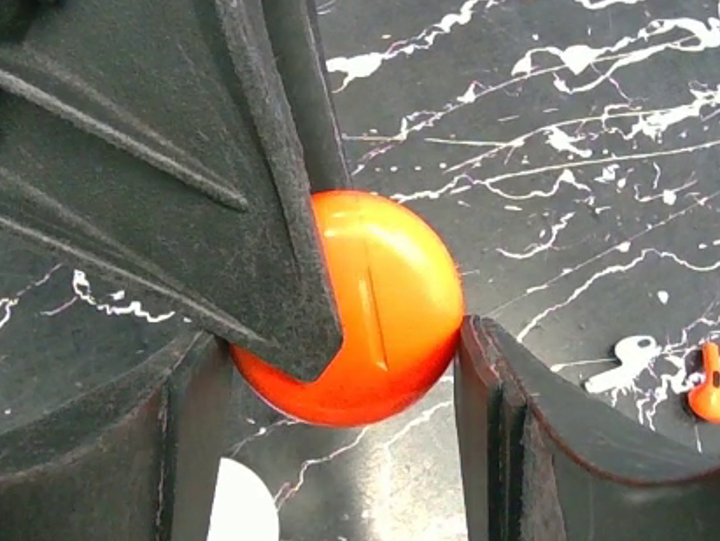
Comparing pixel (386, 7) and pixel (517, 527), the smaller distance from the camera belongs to pixel (517, 527).
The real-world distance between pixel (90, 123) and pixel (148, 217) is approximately 2.0 centimeters.
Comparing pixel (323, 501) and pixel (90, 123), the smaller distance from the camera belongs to pixel (90, 123).
